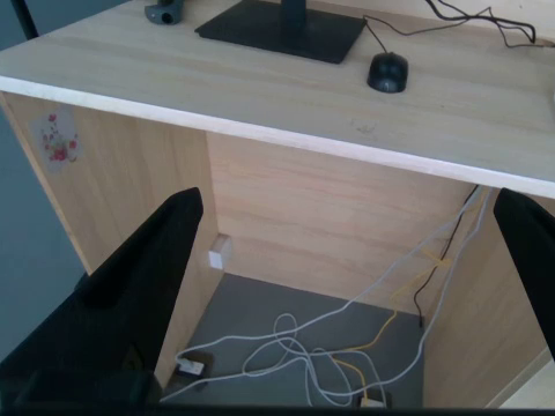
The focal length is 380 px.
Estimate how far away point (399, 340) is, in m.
1.186
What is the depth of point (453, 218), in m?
0.945
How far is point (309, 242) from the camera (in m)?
1.117
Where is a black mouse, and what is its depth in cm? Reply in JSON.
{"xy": [389, 67], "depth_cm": 46.6}
